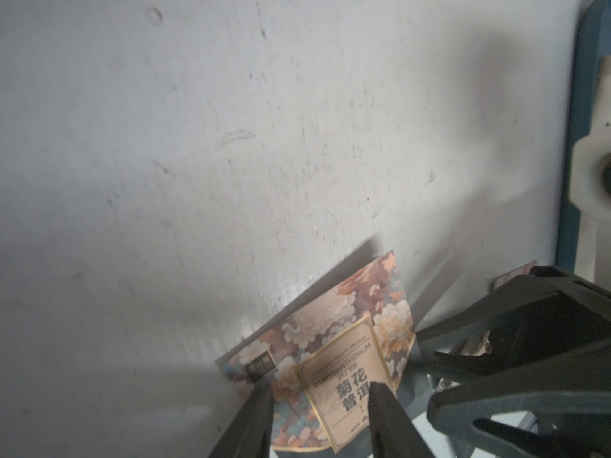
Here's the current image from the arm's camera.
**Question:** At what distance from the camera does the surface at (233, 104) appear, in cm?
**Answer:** Looks like 8.1 centimeters.

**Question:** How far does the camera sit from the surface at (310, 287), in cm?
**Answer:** It's 10.1 centimeters away.

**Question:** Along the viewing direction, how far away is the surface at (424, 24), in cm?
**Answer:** I'd say 12.0 centimeters.

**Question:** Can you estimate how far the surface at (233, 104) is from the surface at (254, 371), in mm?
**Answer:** Best guess: 85 millimeters.

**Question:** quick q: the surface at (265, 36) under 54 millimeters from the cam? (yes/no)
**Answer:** no

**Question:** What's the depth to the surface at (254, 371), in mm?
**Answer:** The surface at (254, 371) sits about 90 millimeters away.

